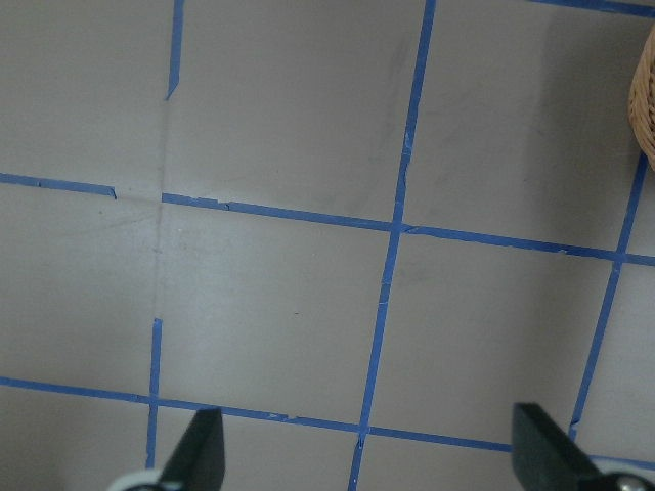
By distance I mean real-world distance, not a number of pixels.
direct distance the spot at pixel (x=487, y=413)–the spot at pixel (x=465, y=406):
3 cm
depth to the spot at pixel (x=199, y=128):
49 cm
3D dist the spot at pixel (x=562, y=38) to the spot at pixel (x=112, y=14):
44 cm
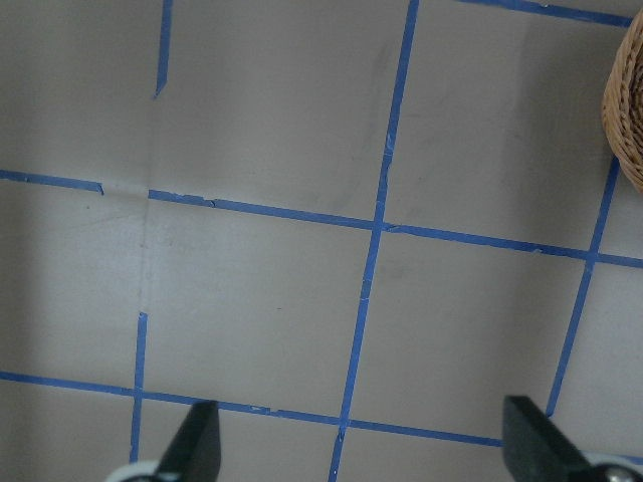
direct distance the spot at pixel (x=329, y=278)–the spot at pixel (x=7, y=217):
36 cm
depth to the spot at pixel (x=464, y=162):
49 cm
3D dist the spot at pixel (x=464, y=162) to the spot at pixel (x=516, y=157):
5 cm
